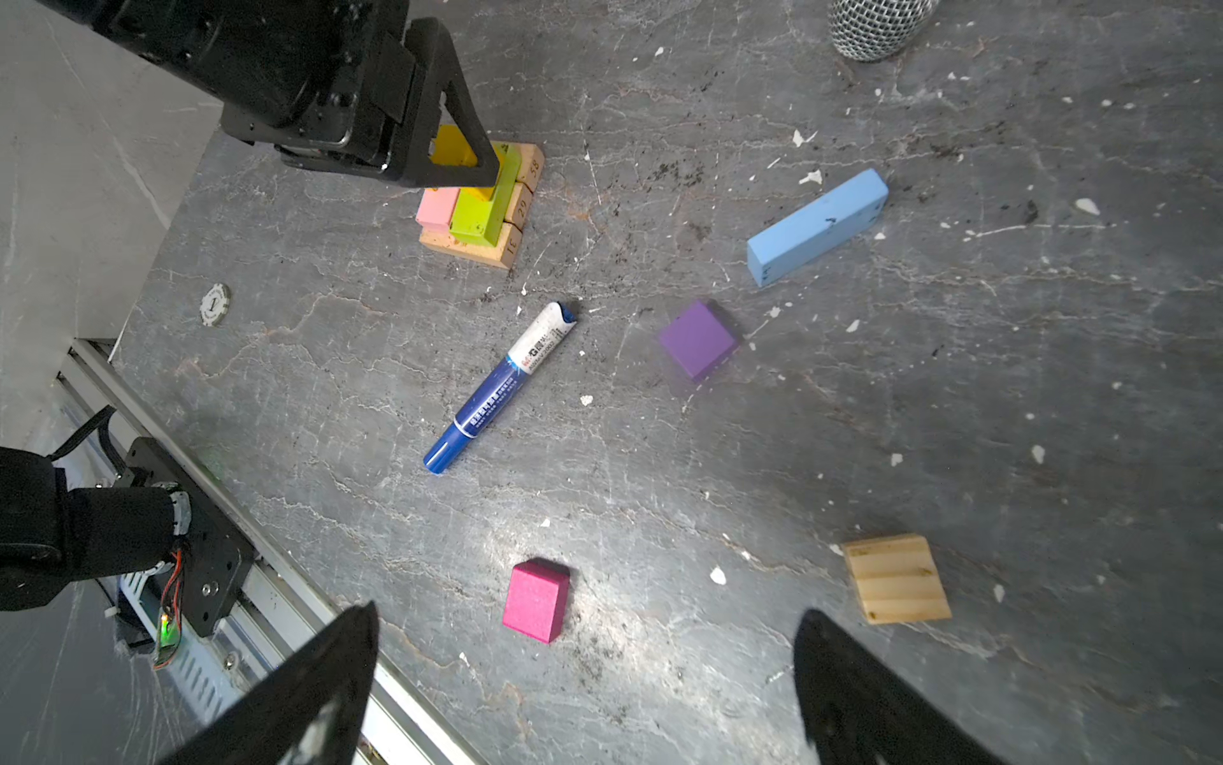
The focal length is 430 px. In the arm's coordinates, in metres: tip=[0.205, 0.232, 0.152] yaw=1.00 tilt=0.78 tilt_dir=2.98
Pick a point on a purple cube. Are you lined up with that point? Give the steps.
Purple cube: pixel (698, 341)
Where the gripper would land if lowered straight down: (679, 548)
Offset right in the image ~ 0.018 m
Offset up in the image ~ 0.100 m
Image right, in the arm's axes = (cos(yaw), sin(yaw)) = (cos(1.00), sin(1.00)) = (0.540, 0.841)
Image up, in the arm's axes = (-sin(yaw), cos(yaw)) = (-0.841, 0.540)
Move = offset right * image right + offset up * image up = 0.018 * (0.540, 0.841) + 0.100 * (-0.841, 0.540) = (-0.074, 0.069) m
New position = tip + move = (0.205, 0.232) + (-0.074, 0.069) = (0.131, 0.301) m
Length of the move = sqrt((-0.074)**2 + 0.069**2) = 0.101 m
Lined up (within 0.02 m)? 0.101 >= 0.02, so no
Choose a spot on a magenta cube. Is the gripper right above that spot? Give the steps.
Magenta cube: pixel (537, 598)
Where the gripper would land if lowered straight down: (679, 548)
Offset right in the image ~ -0.076 m
Offset up in the image ~ -0.025 m
Image right, in the arm's axes = (cos(yaw), sin(yaw)) = (cos(1.00), sin(1.00)) = (0.540, 0.841)
Image up, in the arm's axes = (-sin(yaw), cos(yaw)) = (-0.841, 0.540)
Move = offset right * image right + offset up * image up = -0.076 * (0.540, 0.841) + (-0.025) * (-0.841, 0.540) = (-0.020, -0.077) m
New position = tip + move = (0.205, 0.232) + (-0.020, -0.077) = (0.185, 0.155) m
Length of the move = sqrt((-0.020)**2 + (-0.077)**2) = 0.080 m
Lined up (within 0.02 m)? 0.080 >= 0.02, so no
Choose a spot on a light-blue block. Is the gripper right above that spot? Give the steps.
Light-blue block: pixel (843, 213)
Where the gripper would land if lowered straight down: (679, 548)
Offset right in the image ~ 0.088 m
Offset up in the image ~ 0.143 m
Image right, in the arm's axes = (cos(yaw), sin(yaw)) = (cos(1.00), sin(1.00)) = (0.540, 0.841)
Image up, in the arm's axes = (-sin(yaw), cos(yaw)) = (-0.841, 0.540)
Move = offset right * image right + offset up * image up = 0.088 * (0.540, 0.841) + 0.143 * (-0.841, 0.540) = (-0.073, 0.151) m
New position = tip + move = (0.205, 0.232) + (-0.073, 0.151) = (0.132, 0.383) m
Length of the move = sqrt((-0.073)**2 + 0.151**2) = 0.168 m
Lined up (within 0.02 m)? 0.168 >= 0.02, so no
